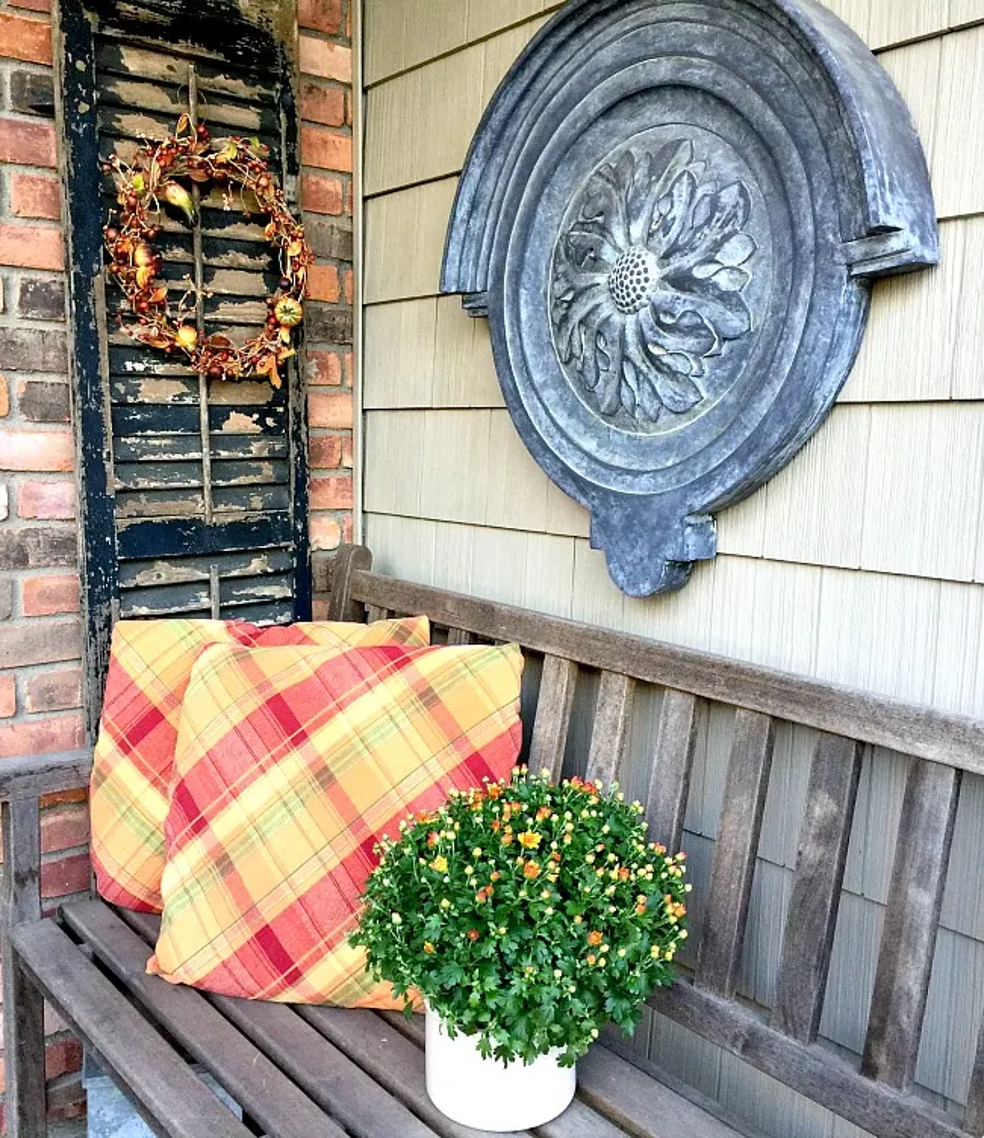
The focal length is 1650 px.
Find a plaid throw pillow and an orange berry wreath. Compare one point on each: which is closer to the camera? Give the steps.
Plaid throw pillow: at (312, 802), depth ≈ 207.8 cm
Orange berry wreath: at (146, 261), depth ≈ 232.4 cm
Comparison: 207.8 < 232.4
Answer: plaid throw pillow
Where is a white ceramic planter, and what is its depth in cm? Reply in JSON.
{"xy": [492, 1084], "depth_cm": 177.7}
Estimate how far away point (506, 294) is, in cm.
223.4
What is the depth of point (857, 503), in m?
1.882
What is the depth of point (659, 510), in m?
2.040
